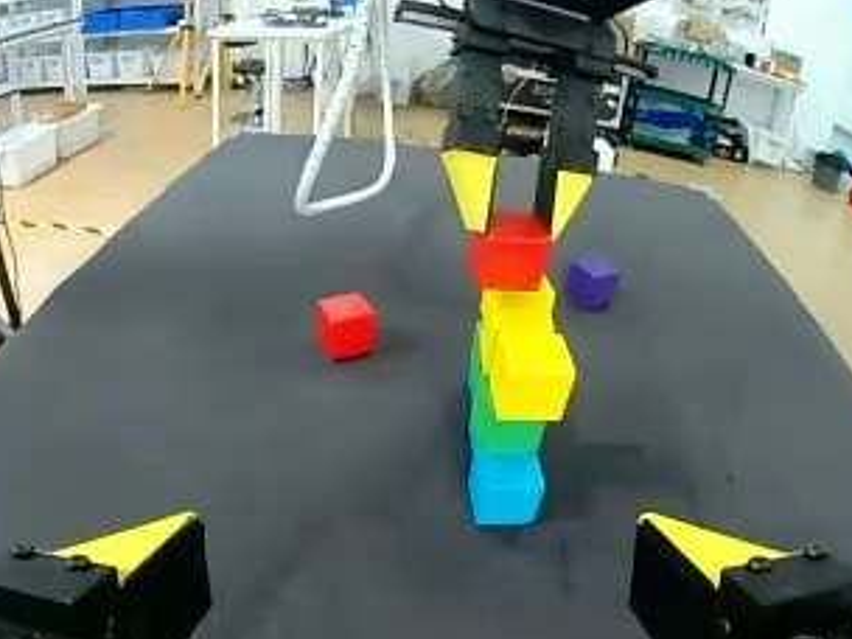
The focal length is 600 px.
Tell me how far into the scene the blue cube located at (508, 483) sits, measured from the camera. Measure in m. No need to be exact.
0.27 m

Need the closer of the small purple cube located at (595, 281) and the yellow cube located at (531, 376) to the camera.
the yellow cube

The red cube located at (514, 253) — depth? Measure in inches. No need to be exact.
11 in

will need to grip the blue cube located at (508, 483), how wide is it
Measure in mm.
37 mm

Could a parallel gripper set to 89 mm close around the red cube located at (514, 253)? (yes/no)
yes

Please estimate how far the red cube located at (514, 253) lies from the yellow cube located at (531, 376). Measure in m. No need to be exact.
0.06 m

